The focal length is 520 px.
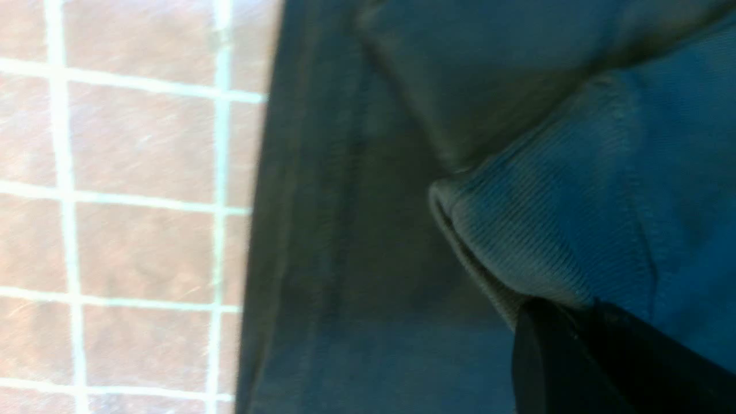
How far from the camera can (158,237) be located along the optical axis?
0.175 meters

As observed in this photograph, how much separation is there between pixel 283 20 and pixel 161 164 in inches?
2.34

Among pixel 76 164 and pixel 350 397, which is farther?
pixel 350 397

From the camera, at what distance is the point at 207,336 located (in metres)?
0.191

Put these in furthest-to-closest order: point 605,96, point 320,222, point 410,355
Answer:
point 410,355
point 320,222
point 605,96

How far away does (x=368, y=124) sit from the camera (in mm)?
167

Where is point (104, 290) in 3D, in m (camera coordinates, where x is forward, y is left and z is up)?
(0.180, 0.092, -0.027)

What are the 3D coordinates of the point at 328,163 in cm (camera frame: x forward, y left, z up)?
(17.0, 1.4, 1.6)

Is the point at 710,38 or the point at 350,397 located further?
the point at 350,397

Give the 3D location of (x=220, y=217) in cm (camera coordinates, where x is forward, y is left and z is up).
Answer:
(17.5, 5.0, -0.1)

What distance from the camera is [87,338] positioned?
0.612 ft

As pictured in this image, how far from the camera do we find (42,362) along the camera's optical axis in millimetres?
189

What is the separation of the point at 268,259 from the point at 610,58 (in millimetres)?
129

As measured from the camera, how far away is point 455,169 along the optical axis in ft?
0.568

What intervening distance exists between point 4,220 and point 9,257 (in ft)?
0.044

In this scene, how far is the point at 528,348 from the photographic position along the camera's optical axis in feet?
0.356

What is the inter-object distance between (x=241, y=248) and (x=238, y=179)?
0.98 inches

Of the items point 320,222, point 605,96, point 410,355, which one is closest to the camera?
point 605,96

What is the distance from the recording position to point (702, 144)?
16.9 cm

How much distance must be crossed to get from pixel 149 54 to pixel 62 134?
0.037m

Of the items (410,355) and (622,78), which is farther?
(410,355)

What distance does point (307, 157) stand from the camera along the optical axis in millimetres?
169

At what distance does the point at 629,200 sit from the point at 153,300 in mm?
161
